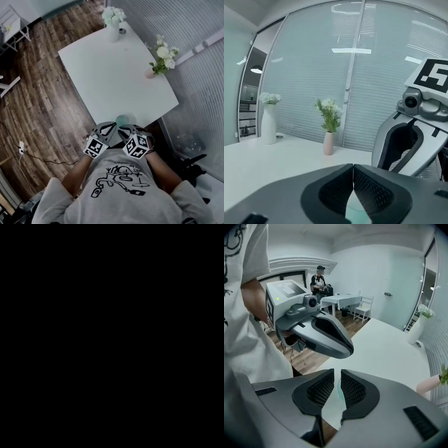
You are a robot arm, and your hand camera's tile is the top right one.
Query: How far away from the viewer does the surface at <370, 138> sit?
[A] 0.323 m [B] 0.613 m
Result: [B]
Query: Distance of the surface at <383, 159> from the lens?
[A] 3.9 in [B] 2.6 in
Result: [A]
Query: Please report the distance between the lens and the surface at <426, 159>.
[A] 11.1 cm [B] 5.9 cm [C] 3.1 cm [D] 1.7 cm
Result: [B]
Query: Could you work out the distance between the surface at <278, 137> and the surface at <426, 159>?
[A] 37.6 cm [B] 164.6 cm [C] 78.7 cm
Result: [C]
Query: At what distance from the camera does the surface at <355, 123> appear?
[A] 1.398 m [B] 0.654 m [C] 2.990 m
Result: [B]
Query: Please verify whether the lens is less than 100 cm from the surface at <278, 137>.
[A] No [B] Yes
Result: [B]
